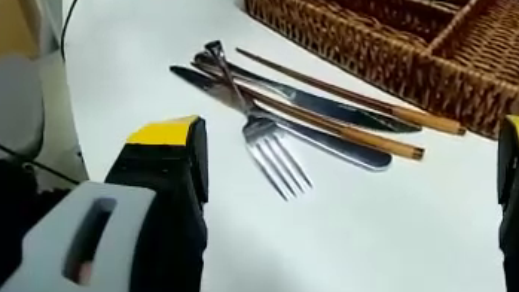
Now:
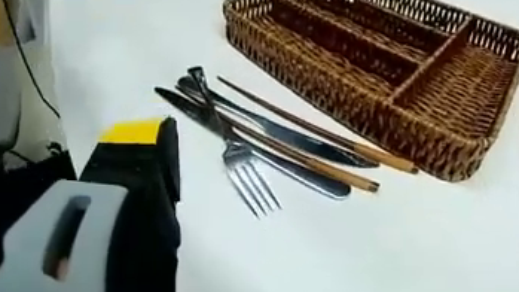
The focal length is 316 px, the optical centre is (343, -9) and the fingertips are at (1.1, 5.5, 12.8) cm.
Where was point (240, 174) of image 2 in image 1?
[264, 150]
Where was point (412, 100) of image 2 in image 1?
[451, 55]
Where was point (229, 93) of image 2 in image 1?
[250, 64]
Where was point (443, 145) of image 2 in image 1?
[493, 96]
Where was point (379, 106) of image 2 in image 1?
[417, 59]
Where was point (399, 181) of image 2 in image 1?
[445, 144]
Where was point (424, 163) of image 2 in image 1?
[471, 122]
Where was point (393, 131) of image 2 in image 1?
[434, 88]
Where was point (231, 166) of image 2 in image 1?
[253, 142]
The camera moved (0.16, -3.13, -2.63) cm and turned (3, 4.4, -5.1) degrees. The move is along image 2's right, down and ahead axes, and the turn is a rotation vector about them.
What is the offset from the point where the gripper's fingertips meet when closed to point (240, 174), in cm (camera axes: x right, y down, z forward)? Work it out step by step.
In image 1: (264, 150)
Lens distortion: too large to triangulate
Depth by eye ~ 21.6 cm
Right of the camera ~ -8.4 cm
Down from the camera ~ 14.9 cm
Offset = (right, down, depth) - fingertips = (-8.4, 14.9, 21.6) - (1.1, 5.5, 12.8) = (-9.5, 9.4, 8.8) cm
Is that point where the fingertips would close? no
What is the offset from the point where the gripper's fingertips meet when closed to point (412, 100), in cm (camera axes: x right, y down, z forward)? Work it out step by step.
In image 1: (451, 55)
Lens distortion: too large to triangulate
Depth by eye ~ 32.3 cm
Right of the camera ~ 7.5 cm
Down from the camera ~ 11.9 cm
Offset = (right, down, depth) - fingertips = (7.5, 11.9, 32.3) - (1.1, 5.5, 12.8) = (6.4, 6.4, 19.5) cm
Is that point where the fingertips would close? no
